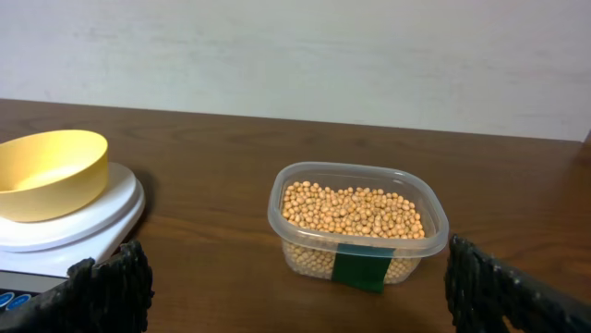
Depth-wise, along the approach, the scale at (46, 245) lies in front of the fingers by 143 millimetres.
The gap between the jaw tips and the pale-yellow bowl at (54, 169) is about 372 millimetres.
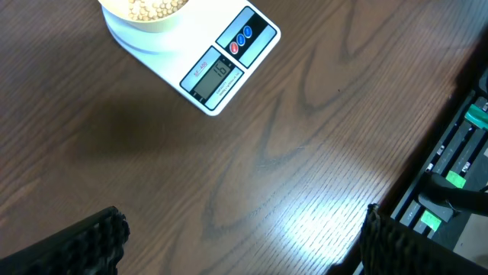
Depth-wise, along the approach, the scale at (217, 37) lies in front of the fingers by 276 millimetres.
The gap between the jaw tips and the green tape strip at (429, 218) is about 339 millimetres.
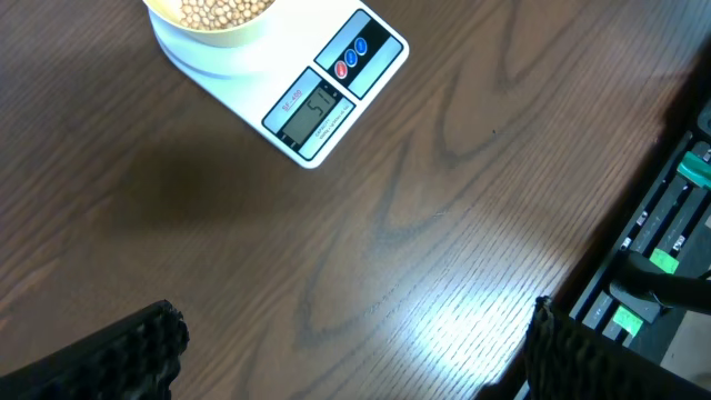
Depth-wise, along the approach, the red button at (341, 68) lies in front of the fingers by 275 millimetres.
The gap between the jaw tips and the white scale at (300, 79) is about 270 millimetres.
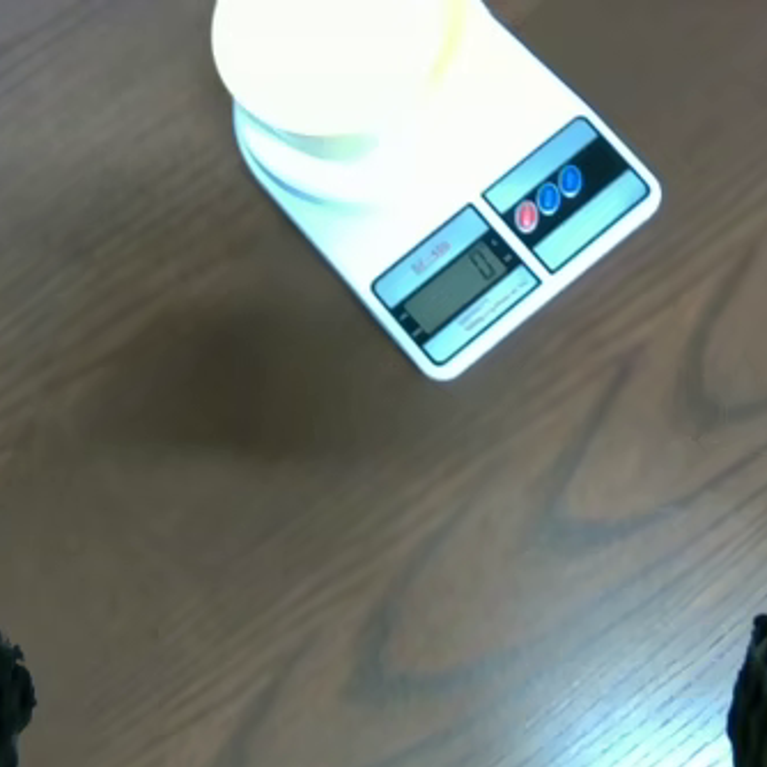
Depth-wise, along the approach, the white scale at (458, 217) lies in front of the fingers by 310 millimetres.
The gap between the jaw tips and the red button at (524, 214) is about 317 millimetres.
